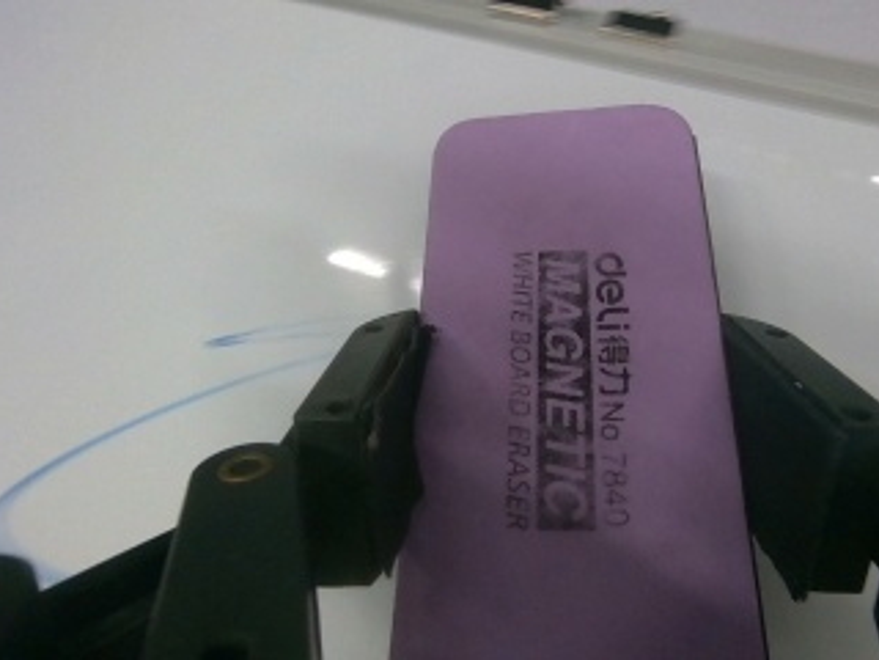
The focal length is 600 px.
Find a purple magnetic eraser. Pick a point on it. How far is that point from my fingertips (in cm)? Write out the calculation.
Where the fingertips would meet: pixel (554, 364), depth ≈ 11.2 cm
Purple magnetic eraser: pixel (575, 559), depth ≈ 7.5 cm
Ahead = object depth - fingertip depth = 7.5 - 11.2 = -3.7 cm
Right of the fingertips ≈ 0.0 cm
Down from the fingertips ≈ 2.2 cm
Straight-line distance = √(ahead² + right² + down²) = √((-3.7)² + 0.0² + 2.2²) = 4.3 cm
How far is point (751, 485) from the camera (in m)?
0.080
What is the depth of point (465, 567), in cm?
7.6
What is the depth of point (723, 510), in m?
0.075
